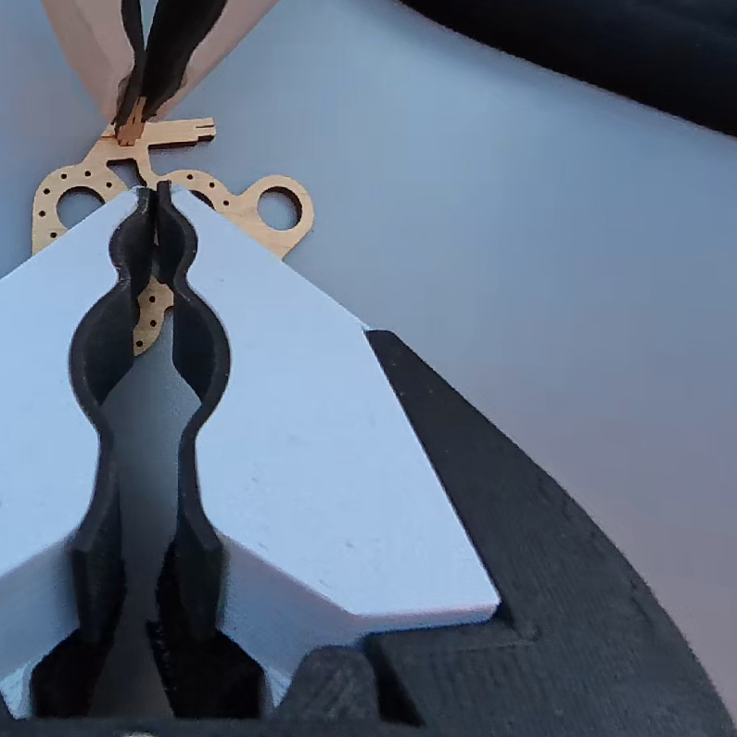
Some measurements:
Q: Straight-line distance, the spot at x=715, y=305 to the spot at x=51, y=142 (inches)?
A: 6.5 in
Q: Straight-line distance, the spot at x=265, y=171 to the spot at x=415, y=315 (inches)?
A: 1.8 in
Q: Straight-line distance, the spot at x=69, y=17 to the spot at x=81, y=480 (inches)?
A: 3.0 in
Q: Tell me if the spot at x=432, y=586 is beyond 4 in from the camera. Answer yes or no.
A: No
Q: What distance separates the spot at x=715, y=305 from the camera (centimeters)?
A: 21.2 cm
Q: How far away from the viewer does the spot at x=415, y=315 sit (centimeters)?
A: 17.4 cm
